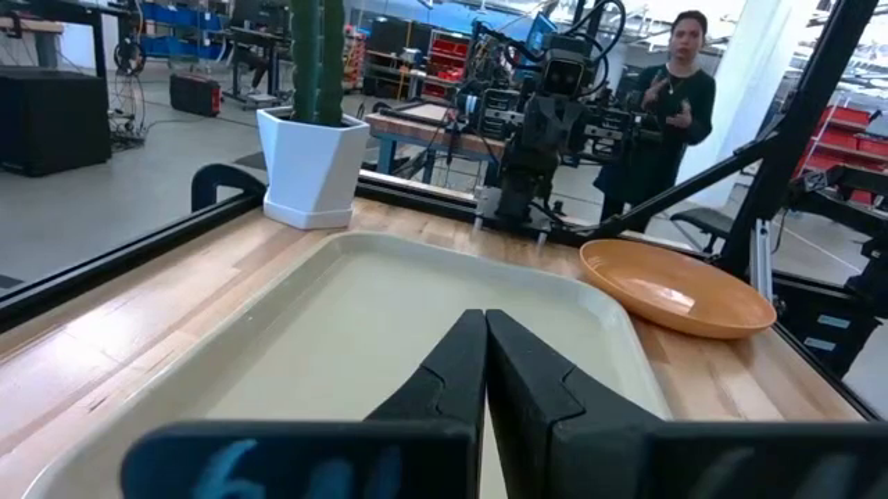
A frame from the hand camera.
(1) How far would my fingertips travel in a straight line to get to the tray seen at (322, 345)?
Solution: 300 millimeters
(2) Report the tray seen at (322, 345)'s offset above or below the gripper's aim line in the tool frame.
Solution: down 148 millimeters
